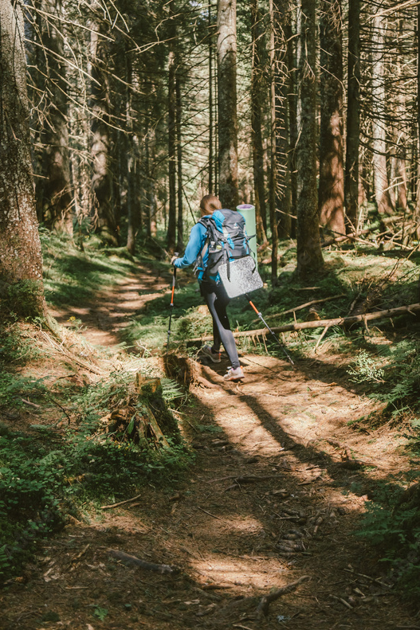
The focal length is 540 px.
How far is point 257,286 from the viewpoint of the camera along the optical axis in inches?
332

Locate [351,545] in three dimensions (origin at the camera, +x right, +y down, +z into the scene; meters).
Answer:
(1.11, 1.81, 4.36)

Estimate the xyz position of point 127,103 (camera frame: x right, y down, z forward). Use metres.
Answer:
(-3.08, -7.85, 19.69)

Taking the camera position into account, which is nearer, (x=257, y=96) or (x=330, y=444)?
(x=330, y=444)

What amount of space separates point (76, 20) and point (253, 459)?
19.3m

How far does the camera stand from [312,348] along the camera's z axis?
9007mm

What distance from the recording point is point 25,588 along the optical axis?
3.48 m

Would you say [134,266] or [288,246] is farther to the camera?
[134,266]

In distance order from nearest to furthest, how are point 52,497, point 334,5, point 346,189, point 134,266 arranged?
point 52,497
point 334,5
point 346,189
point 134,266

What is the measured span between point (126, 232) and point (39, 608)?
2530 cm

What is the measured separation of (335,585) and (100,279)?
13859 millimetres

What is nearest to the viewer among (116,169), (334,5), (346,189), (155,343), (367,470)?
(367,470)

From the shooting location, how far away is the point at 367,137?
46.4ft

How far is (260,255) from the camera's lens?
17.3 m

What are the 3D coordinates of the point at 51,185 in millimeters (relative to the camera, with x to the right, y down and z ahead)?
(-5289, -4313, 17853)

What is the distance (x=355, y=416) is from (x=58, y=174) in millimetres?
14377

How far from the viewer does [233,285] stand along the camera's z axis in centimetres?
809

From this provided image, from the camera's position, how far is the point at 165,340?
9662 mm

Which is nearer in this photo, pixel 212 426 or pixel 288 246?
pixel 212 426

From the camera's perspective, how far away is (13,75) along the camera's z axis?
22.1 feet

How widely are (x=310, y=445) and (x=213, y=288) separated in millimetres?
2860

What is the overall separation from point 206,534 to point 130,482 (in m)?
0.82

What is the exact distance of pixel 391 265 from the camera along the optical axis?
35.7 feet
